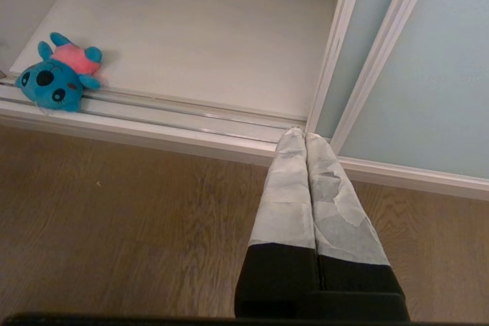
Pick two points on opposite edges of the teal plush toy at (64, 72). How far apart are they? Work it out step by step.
True size ≈ 14.8 cm
Edges: (43, 107), (80, 48)
Size in pixels = √((80 − 43)² + (107 − 48)²) = 70 px
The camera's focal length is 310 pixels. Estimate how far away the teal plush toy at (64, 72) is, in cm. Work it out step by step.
Depth = focal length × true size / size in pixels = 310 × 14.8 / 70 = 65.5 cm
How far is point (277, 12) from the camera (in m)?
0.83
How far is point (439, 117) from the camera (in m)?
0.49
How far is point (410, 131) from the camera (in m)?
0.54
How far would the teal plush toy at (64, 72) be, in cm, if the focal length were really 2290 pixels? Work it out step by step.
Depth = focal length × true size / size in pixels = 2290 × 14.8 / 70 = 484.2 cm
